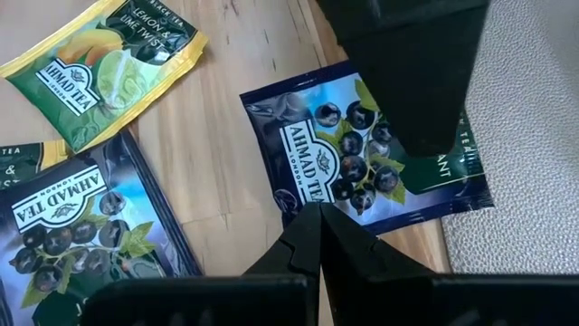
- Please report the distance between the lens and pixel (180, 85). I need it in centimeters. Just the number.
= 12.6
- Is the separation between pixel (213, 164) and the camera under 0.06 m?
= No
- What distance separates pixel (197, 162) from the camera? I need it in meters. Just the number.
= 0.115
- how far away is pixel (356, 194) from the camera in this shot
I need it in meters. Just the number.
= 0.108
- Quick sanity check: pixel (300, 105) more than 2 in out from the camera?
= Yes
